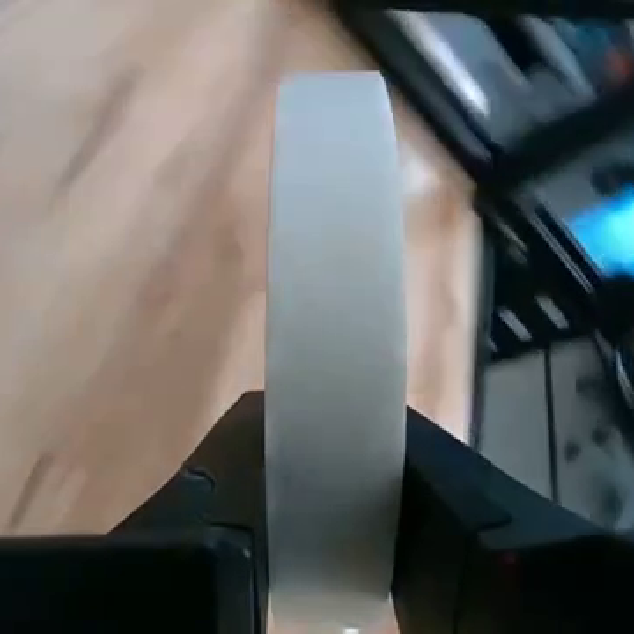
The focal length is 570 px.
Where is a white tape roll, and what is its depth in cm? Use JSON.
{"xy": [339, 300], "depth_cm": 7.3}
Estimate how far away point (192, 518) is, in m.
0.061
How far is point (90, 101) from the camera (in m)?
0.262
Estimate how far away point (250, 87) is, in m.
0.353
